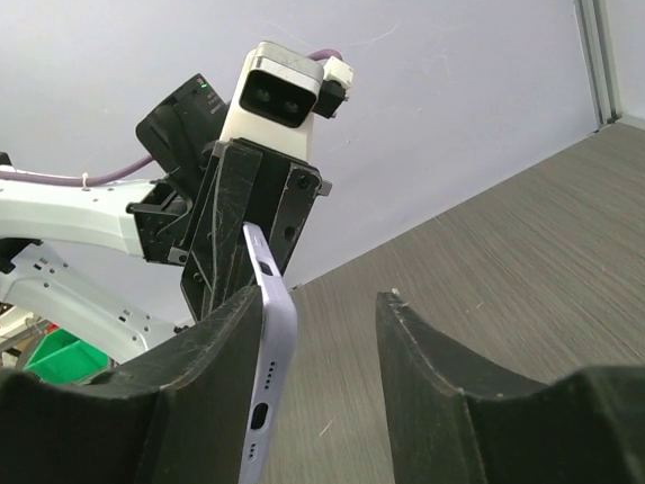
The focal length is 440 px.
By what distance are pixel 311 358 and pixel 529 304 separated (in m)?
0.298

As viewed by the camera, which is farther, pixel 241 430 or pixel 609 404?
pixel 241 430

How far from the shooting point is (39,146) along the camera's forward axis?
2.295 feet

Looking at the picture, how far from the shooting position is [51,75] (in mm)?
656

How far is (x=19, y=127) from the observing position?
68.4cm

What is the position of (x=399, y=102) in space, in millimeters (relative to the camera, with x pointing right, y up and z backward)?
(127, 231, -734)

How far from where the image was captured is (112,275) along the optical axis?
0.821 meters

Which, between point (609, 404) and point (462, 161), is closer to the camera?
point (609, 404)

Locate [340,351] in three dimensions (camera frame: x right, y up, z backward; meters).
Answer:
(0.025, -0.152, -0.608)

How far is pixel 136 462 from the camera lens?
5.8 cm

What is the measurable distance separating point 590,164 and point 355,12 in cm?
42.6

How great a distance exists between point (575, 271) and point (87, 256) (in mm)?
783

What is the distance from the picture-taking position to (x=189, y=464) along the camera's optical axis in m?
0.075

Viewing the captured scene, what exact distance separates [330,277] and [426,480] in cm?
69.3

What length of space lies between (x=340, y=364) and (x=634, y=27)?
0.656m

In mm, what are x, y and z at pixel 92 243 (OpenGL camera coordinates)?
(-214, -2, -410)

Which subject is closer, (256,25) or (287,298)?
(287,298)

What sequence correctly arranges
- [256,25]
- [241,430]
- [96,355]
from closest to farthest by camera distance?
[241,430] < [256,25] < [96,355]

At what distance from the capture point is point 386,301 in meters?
0.133

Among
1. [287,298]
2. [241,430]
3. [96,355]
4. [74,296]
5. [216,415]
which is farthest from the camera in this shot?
[96,355]

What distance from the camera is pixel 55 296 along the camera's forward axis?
0.468 metres

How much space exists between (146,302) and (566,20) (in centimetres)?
88.6

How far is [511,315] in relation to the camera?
0.515m
